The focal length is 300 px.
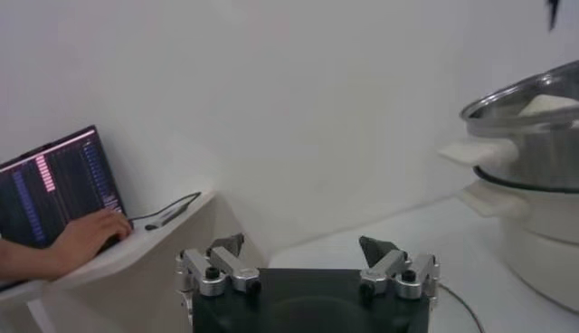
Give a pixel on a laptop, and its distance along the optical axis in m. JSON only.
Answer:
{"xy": [60, 187], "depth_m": 0.743}

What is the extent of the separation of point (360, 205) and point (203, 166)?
1.271 feet

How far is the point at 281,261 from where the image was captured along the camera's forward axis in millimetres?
680

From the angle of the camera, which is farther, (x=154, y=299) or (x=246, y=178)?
(x=154, y=299)

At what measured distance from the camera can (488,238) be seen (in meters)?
0.475

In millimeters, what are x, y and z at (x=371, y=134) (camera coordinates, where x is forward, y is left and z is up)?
(659, -178, 74)

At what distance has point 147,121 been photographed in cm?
71.4

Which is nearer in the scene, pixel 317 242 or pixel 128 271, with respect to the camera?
pixel 317 242

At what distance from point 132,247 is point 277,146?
35.9cm

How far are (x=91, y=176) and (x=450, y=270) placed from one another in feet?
2.624

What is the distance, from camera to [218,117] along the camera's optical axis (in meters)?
0.691

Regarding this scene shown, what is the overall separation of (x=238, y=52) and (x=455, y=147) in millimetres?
496

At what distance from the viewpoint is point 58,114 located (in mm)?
739

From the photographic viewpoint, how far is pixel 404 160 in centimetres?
66.1

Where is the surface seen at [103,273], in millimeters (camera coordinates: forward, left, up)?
(413, 263, -148)

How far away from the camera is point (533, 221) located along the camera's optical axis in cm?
29.9

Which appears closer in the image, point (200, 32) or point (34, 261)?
point (34, 261)

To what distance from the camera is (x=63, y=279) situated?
1.402 ft
